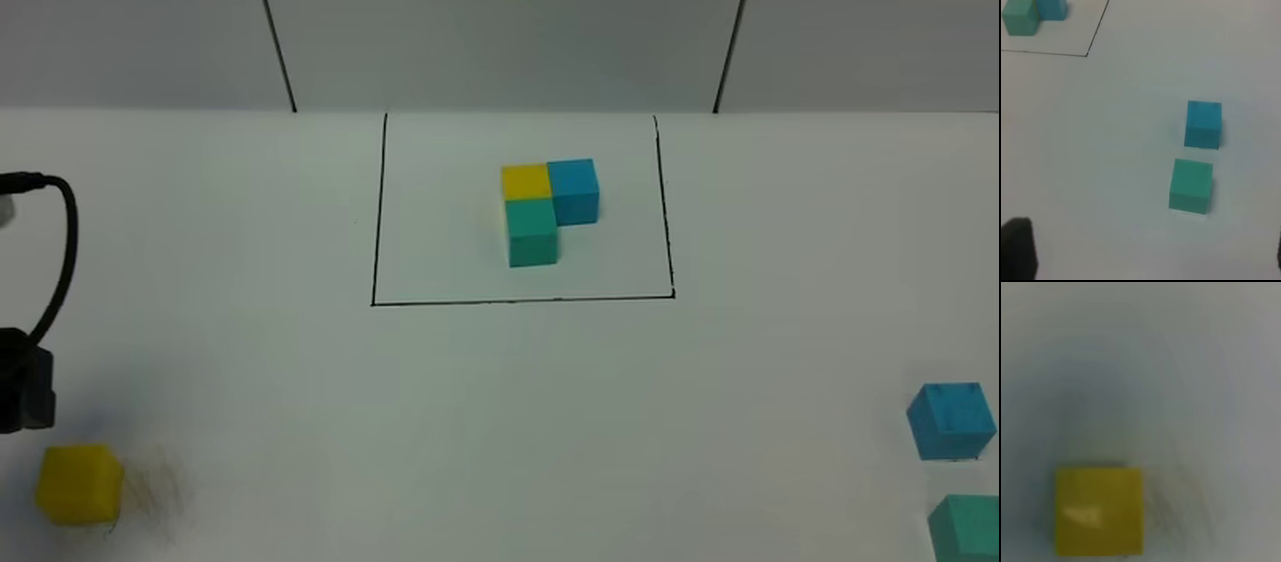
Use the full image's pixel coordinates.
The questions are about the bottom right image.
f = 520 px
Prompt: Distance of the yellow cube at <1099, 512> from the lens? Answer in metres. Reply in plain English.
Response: From the viewpoint of this photo, the yellow cube at <1099, 512> is 0.237m away.

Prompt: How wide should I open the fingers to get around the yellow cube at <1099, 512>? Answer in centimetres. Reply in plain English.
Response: For the yellow cube at <1099, 512>, the width is 4.0cm.

